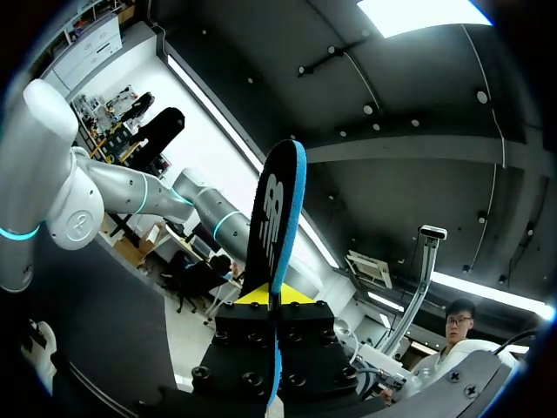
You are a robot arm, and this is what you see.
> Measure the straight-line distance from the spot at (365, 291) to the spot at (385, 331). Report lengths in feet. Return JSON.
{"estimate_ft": 5.7}
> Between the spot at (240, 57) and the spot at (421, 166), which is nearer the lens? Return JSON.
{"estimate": "spot at (421, 166)"}
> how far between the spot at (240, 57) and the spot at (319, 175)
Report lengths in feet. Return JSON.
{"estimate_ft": 9.2}
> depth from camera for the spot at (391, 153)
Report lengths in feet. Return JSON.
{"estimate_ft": 5.5}
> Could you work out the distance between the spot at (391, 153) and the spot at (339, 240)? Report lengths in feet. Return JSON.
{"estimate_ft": 9.4}
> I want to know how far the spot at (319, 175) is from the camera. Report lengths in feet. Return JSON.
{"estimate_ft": 11.9}
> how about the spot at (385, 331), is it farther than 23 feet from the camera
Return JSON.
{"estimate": false}
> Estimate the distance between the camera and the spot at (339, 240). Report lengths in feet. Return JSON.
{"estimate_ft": 13.8}
